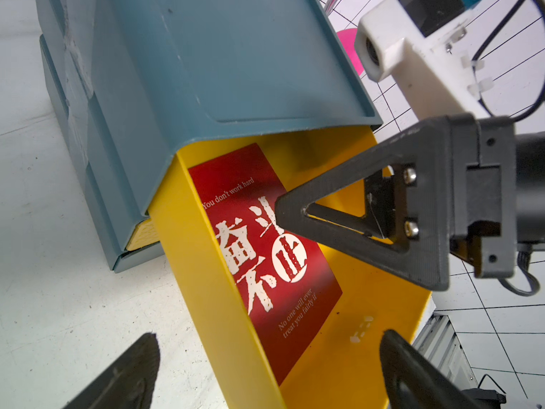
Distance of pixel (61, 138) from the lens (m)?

0.247 m

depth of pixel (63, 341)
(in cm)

19.8 cm

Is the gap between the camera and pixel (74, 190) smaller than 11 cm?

No

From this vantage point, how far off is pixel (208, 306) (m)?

0.107 m

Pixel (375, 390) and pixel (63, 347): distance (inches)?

9.5 in

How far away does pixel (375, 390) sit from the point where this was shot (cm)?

12.7 cm

